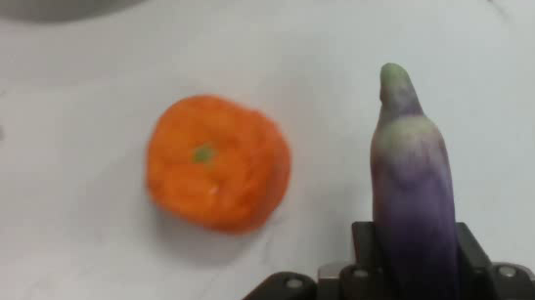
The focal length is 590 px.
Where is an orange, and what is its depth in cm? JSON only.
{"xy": [218, 162], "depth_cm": 23.5}
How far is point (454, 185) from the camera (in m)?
0.275
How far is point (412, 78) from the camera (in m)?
0.279
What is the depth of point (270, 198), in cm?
24.2
